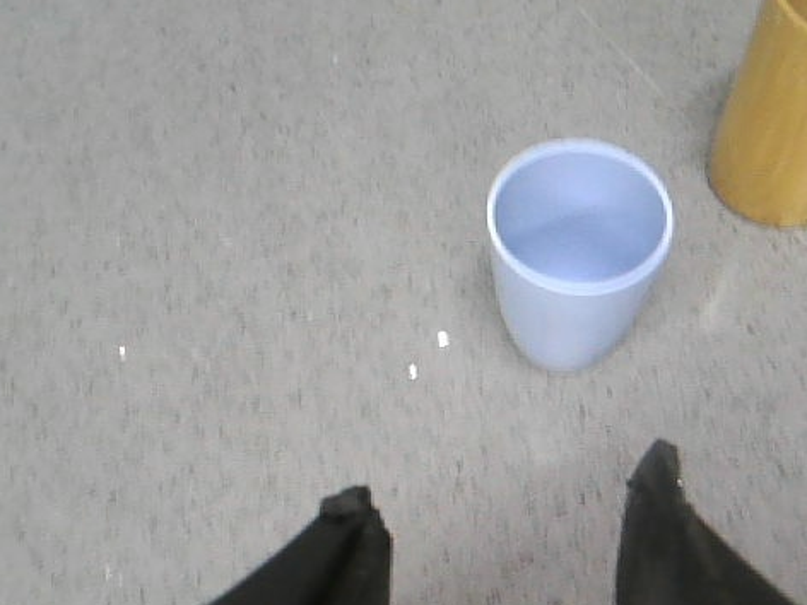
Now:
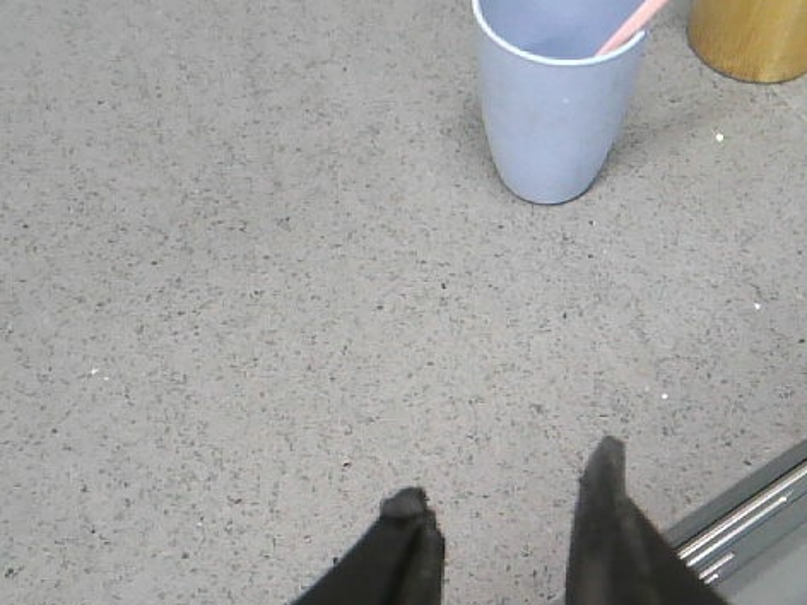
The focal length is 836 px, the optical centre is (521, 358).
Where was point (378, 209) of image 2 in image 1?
[394, 381]
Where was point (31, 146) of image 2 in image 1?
[44, 316]
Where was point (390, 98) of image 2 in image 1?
[404, 252]
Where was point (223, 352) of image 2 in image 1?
[239, 550]
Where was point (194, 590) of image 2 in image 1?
out of view
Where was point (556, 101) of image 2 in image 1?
[573, 313]
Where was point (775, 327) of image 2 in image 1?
[799, 512]
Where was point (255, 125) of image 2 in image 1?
[269, 287]
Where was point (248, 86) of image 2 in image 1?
[261, 241]
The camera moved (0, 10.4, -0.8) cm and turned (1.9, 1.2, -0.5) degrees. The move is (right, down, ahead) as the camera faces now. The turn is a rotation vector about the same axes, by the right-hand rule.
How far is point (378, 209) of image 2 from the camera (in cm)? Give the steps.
Same point in image 1: (394, 381)
Lens distortion: small
Corrected for the turn = (394, 381) rotated by (-1.9, -1.2, 0.5) degrees = (376, 408)
Parallax in y = 408 - 209 = 199 px
Pixels from centre = 408 - 358 = 50 px
Depth = (focal length · move down - pixels from centre · move ahead) / parallax = (836 · 10.4 - 50 · (-0.8)) / 199 = (8694.4 - (-40)) / 199 = 8734.4 / 199 = 43.9 cm
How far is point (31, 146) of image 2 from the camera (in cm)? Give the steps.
Same point in image 1: (44, 316)
Lens distortion: small
Corrected for the turn = (44, 316) rotated by (-1.9, -1.2, 0.5) degrees = (21, 339)
Parallax in y = 339 - 146 = 193 px
Pixels from centre = 339 - 358 = -19 px
Depth = (focal length · move down - pixels from centre · move ahead) / parallax = (836 · 10.4 - (-19) · (-0.8)) / 193 = (8694.4 - 15.2) / 193 = 8679.2 / 193 = 45.0 cm
